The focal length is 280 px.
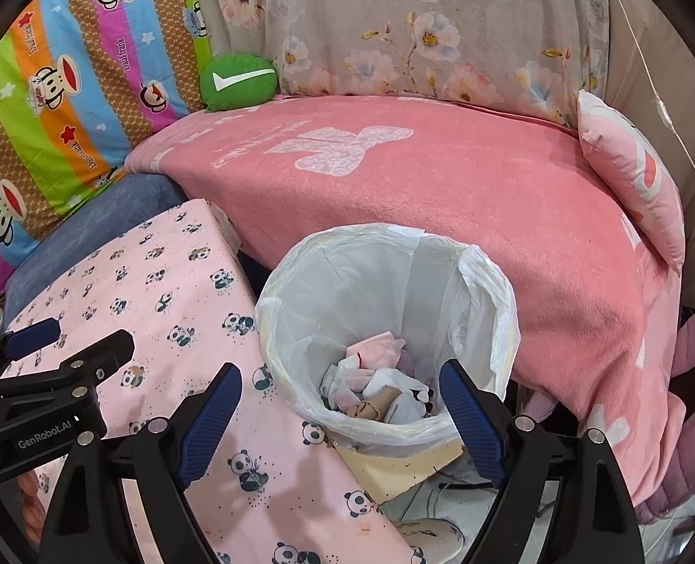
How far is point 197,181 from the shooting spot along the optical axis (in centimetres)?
56.4

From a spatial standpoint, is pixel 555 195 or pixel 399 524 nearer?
pixel 399 524

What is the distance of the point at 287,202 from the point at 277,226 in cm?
6.5

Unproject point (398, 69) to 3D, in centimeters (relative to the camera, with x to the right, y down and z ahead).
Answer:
(17.3, -70.9, 74.8)

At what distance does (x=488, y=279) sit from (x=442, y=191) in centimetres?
15.0

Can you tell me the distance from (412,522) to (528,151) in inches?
26.47

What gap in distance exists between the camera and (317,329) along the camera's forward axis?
1.224ft

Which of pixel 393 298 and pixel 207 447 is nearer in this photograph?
pixel 207 447

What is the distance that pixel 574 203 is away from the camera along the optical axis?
0.328m

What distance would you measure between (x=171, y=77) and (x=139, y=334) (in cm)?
114.2

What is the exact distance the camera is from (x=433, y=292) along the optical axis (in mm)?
356

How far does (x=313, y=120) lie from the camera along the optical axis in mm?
655

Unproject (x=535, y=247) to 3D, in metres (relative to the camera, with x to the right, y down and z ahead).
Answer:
(0.215, -0.042, 0.274)

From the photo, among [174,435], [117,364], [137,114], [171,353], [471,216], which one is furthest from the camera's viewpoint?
[137,114]

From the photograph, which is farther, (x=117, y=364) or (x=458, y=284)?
(x=458, y=284)

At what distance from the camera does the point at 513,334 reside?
8.85 inches

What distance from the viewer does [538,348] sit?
0.972 ft

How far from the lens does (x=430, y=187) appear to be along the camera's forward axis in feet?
1.193

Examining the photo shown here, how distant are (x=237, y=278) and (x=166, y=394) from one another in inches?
6.39

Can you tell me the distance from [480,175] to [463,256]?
0.593 feet

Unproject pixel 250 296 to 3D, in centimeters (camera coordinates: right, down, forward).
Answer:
(-11.1, 1.6, 31.5)

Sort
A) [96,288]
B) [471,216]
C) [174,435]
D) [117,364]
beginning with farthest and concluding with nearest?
[96,288], [471,216], [117,364], [174,435]

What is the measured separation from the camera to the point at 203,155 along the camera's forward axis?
0.567 metres
